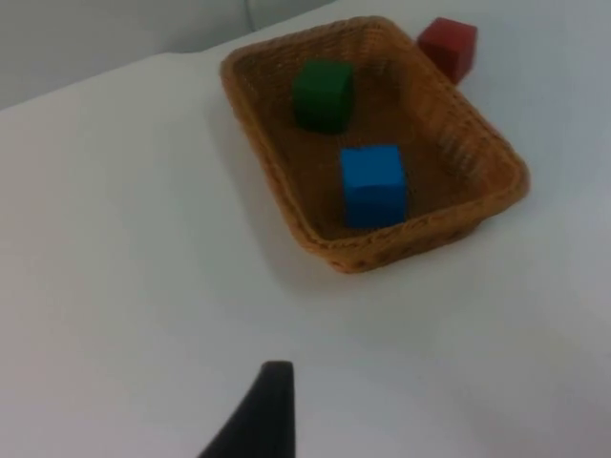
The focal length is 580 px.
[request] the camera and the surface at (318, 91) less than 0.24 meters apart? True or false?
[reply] False
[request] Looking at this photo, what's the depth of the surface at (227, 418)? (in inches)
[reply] 16.6 inches
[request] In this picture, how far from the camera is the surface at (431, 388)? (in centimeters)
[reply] 42.3 centimeters
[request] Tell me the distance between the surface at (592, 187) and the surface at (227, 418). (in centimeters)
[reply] 38.0 centimeters
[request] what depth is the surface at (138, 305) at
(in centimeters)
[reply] 48.9 centimeters
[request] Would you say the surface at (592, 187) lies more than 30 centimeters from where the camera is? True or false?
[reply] True
